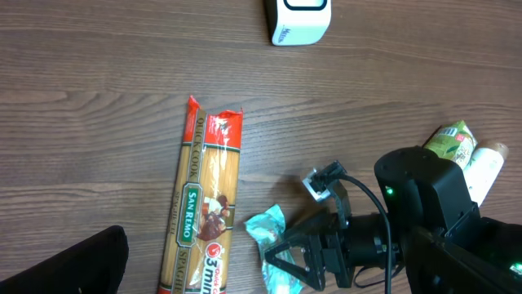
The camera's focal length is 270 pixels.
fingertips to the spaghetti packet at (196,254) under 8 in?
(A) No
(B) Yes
(A) No
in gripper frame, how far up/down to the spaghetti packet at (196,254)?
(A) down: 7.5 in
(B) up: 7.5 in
(A) down: 7.5 in
